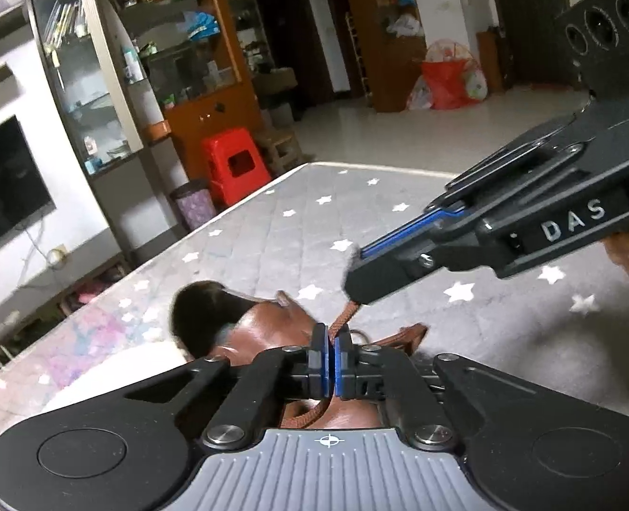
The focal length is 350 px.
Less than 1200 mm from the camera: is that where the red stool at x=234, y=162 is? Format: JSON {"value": false}
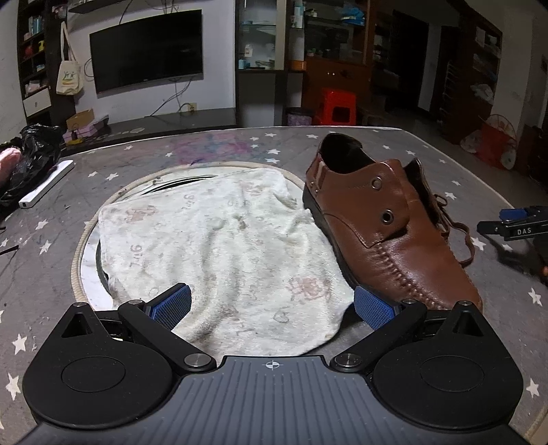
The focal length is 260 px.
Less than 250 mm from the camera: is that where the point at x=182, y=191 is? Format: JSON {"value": false}
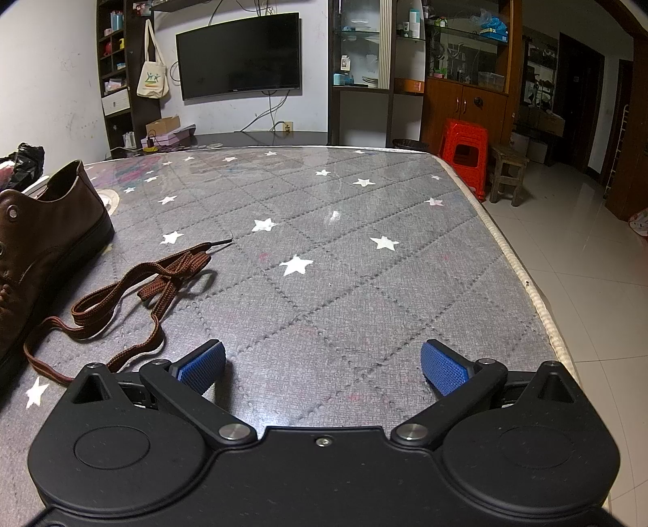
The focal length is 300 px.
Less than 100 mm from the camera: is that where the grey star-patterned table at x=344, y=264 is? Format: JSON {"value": false}
